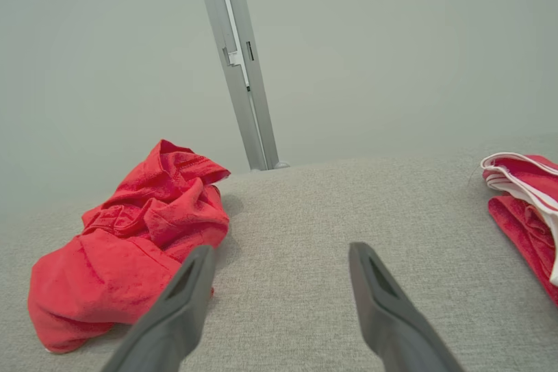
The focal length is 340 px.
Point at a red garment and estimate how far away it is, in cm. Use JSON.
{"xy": [100, 279], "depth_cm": 22.9}
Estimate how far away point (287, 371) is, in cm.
20.1
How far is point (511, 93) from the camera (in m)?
0.647
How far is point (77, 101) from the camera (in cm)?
76.1
